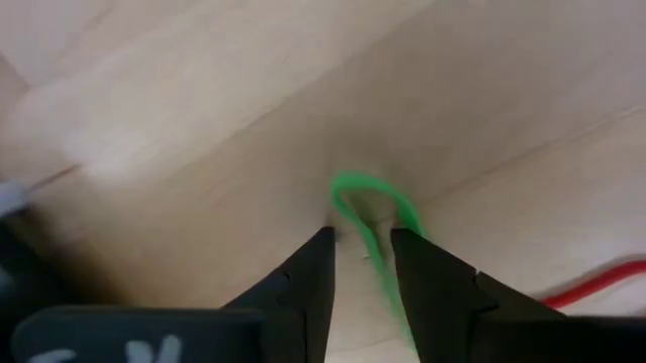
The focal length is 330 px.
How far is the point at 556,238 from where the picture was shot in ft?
0.303

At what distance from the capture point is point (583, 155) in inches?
3.25

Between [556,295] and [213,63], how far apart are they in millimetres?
122

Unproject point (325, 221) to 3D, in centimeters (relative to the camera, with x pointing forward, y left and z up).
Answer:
(10.1, 0.0, -1.1)

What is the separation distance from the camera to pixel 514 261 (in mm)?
97

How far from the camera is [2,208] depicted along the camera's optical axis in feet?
0.365

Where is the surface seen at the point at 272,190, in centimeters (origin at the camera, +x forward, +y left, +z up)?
(9.9, 1.6, -0.1)

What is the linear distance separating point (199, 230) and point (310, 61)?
0.217 ft

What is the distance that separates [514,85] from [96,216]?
135mm

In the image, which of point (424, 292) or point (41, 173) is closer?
point (424, 292)

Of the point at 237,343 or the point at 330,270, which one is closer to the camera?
the point at 237,343

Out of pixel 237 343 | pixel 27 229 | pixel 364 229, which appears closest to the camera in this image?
pixel 237 343

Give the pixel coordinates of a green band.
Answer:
(365, 210)

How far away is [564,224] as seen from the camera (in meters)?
0.091

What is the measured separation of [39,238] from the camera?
0.399 feet

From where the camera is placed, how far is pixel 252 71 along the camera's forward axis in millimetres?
86

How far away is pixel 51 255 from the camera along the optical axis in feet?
0.407

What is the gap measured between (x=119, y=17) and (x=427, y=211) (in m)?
0.099
